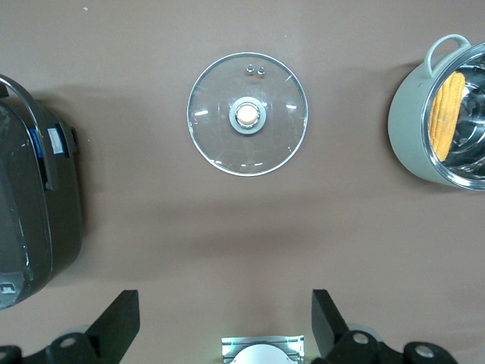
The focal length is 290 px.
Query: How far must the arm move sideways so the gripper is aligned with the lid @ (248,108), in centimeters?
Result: Right by 1.6 centimeters.
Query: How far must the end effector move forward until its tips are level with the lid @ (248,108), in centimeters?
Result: 41.4 centimeters.
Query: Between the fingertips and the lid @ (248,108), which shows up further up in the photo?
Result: The lid @ (248,108).
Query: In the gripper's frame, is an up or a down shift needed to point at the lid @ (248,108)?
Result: Up.
